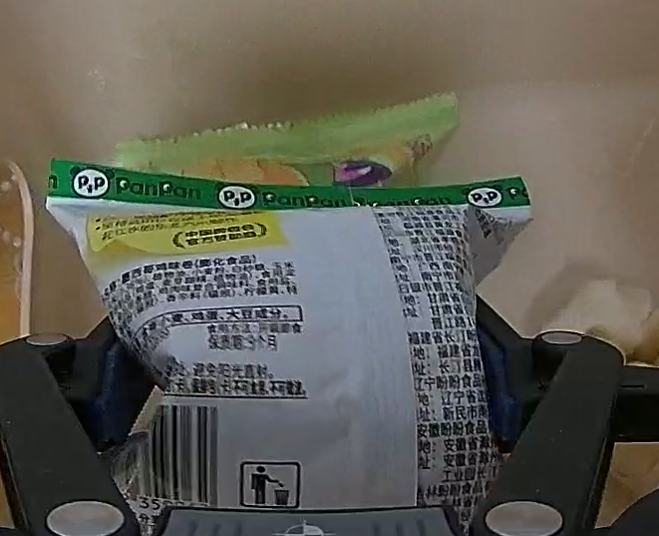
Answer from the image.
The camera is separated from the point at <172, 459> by 11.3 cm.
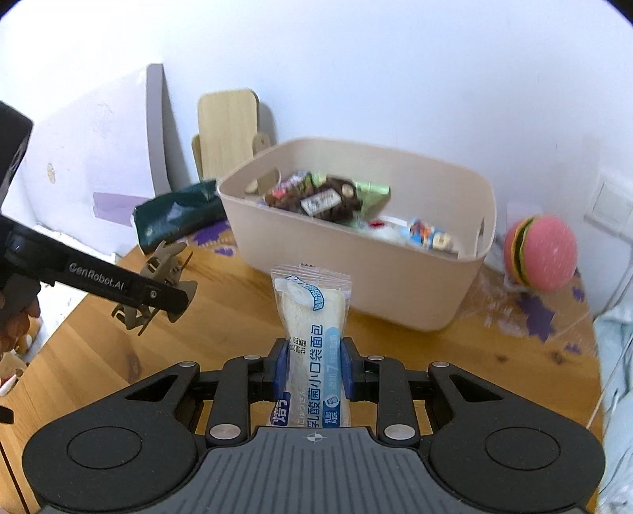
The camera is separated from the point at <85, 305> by 36.0 cm.
